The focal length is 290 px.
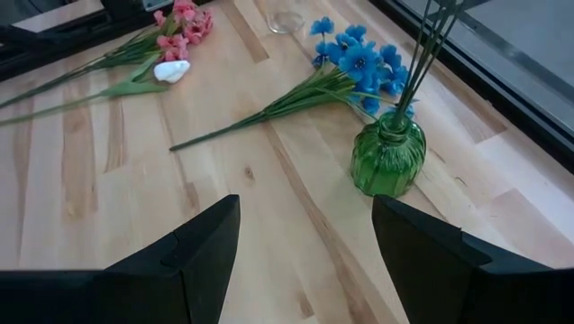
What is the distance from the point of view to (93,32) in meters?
0.48

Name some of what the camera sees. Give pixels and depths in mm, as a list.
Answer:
- green vase (388,155): 248 mm

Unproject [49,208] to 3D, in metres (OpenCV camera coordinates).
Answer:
(-0.277, 0.054, 0.336)

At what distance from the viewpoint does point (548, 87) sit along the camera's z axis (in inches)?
52.84

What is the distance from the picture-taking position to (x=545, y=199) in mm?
265

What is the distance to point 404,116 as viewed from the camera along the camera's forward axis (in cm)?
23.6

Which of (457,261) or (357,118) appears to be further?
(357,118)

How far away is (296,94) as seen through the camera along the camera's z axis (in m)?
0.35

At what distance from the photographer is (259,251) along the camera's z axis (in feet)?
0.91

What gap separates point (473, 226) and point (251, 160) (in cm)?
22.7

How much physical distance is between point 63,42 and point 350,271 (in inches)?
22.30

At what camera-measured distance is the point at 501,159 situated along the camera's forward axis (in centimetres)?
29.0

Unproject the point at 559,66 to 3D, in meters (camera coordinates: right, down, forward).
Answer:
(1.311, -0.459, 1.395)

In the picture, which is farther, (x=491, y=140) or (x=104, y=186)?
(x=104, y=186)

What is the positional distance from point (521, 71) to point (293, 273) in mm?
1701

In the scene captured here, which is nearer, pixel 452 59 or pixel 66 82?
pixel 452 59

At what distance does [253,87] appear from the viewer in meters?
0.39

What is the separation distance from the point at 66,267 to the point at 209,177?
0.17 m
